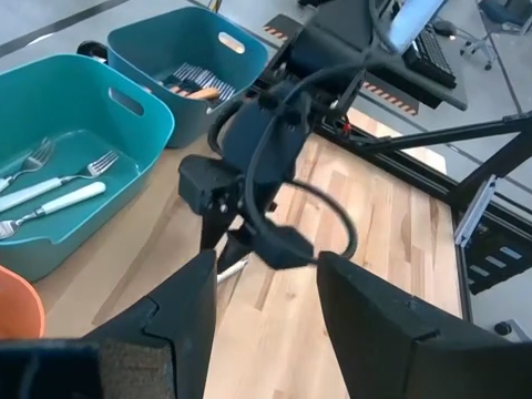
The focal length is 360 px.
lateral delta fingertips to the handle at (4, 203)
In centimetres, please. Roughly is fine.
29cm to the left
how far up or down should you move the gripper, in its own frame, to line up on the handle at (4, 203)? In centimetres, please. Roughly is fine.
9cm down
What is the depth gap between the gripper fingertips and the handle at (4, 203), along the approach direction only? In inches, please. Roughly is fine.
12in
